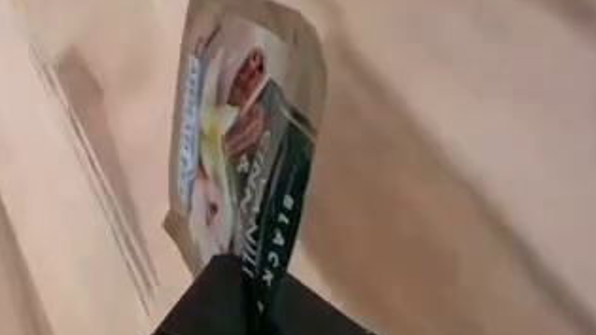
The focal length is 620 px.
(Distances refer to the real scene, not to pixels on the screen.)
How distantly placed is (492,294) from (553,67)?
0.050m

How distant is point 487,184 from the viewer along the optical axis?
0.144m

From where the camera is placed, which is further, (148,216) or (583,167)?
(148,216)

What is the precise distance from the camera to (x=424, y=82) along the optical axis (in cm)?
15.2

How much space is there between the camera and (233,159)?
0.109 metres

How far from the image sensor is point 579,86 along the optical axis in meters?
0.139

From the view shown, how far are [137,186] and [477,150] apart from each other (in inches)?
3.79

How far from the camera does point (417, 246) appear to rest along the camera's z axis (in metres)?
0.147

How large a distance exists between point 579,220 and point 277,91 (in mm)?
74

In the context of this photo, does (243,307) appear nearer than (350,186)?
Yes

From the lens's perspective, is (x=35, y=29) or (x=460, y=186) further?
(x=35, y=29)

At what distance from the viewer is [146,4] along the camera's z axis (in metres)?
0.192

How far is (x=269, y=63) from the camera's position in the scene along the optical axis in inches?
4.01

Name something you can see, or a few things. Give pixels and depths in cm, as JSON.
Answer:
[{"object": "pale sachet", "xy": [241, 144], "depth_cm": 10.8}]

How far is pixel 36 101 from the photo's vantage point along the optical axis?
207mm

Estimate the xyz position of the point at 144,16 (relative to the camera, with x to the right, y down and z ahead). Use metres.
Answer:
(-0.049, -0.049, 0.192)

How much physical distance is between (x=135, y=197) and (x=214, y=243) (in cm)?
7.5

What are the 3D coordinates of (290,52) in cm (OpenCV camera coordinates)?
(-0.2, -1.8, 9.7)
